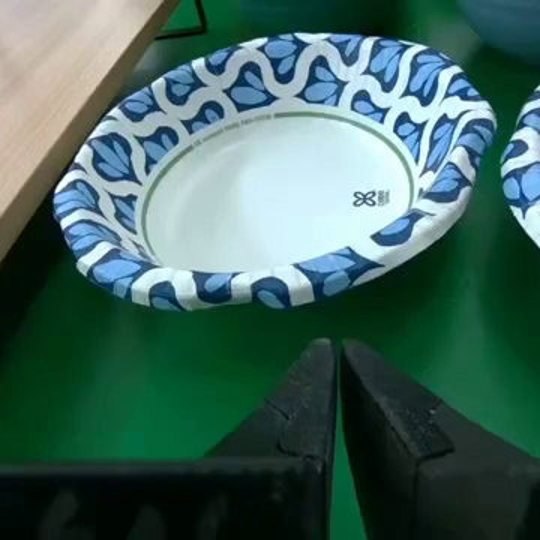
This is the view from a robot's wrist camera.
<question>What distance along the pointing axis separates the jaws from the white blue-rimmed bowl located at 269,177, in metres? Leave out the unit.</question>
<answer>0.147</answer>
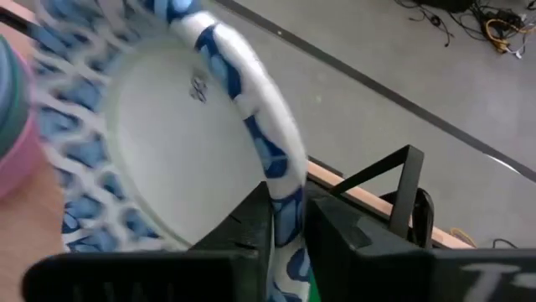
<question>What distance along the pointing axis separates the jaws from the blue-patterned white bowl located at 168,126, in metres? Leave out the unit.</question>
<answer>0.040</answer>
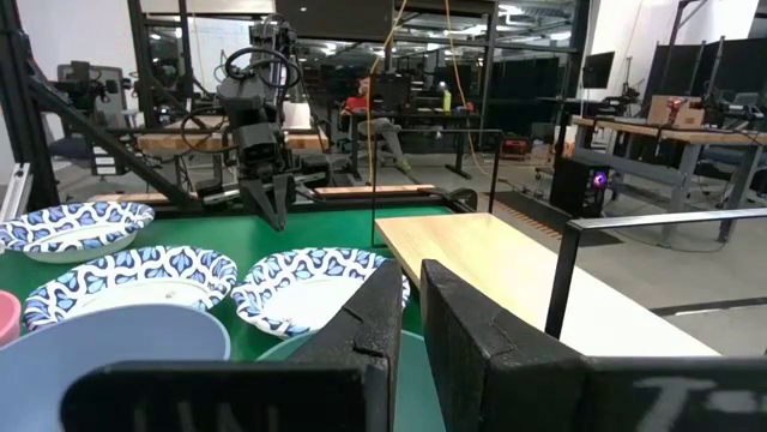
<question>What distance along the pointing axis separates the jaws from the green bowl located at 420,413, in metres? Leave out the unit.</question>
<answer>0.107</answer>
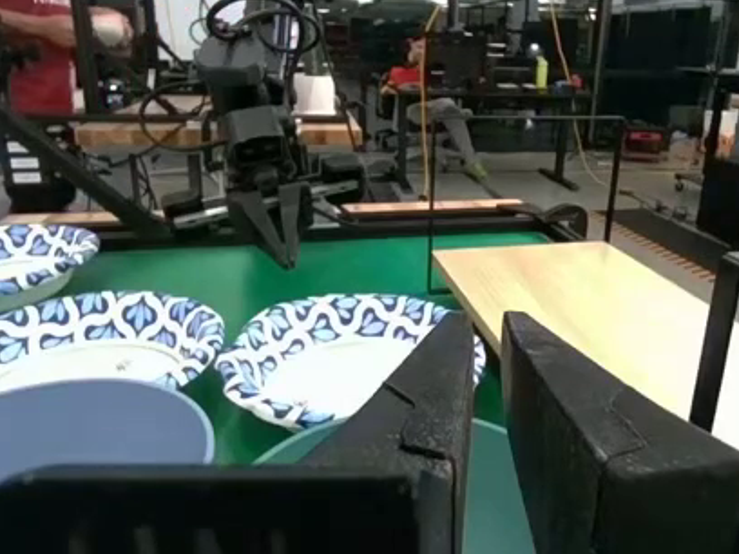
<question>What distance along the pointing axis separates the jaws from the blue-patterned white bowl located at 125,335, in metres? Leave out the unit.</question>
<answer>0.312</answer>
